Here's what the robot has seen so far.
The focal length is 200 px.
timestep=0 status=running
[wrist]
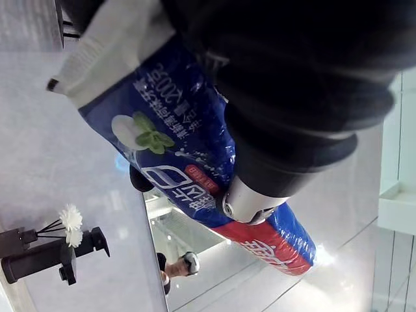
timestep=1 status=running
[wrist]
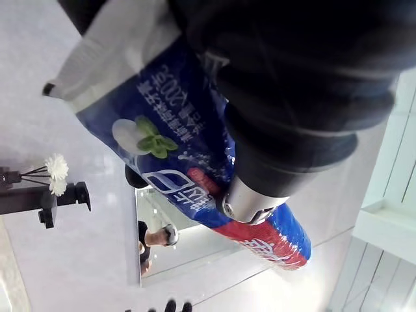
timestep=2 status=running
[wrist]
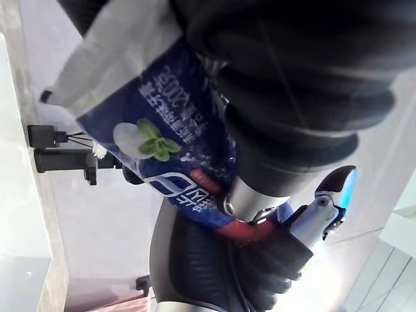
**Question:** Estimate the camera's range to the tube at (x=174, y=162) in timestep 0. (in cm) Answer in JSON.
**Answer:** {"estimate_cm": 10.2}

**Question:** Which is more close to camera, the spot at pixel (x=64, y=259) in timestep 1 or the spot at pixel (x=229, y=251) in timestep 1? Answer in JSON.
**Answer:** {"estimate": "spot at pixel (x=64, y=259) in timestep 1"}

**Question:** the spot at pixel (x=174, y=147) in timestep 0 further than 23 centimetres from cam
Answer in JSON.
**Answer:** {"estimate": false}

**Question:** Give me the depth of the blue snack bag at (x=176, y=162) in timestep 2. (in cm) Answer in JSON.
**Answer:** {"estimate_cm": 9.7}

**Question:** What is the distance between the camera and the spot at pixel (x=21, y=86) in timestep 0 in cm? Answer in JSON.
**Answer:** {"estimate_cm": 36.8}

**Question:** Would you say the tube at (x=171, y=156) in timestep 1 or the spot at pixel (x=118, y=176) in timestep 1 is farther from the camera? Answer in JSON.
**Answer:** {"estimate": "spot at pixel (x=118, y=176) in timestep 1"}

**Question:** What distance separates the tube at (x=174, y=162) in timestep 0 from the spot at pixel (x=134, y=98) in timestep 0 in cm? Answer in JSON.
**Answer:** {"estimate_cm": 3.6}

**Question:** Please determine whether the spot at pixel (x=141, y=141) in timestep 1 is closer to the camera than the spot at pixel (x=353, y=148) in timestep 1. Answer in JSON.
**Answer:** {"estimate": false}

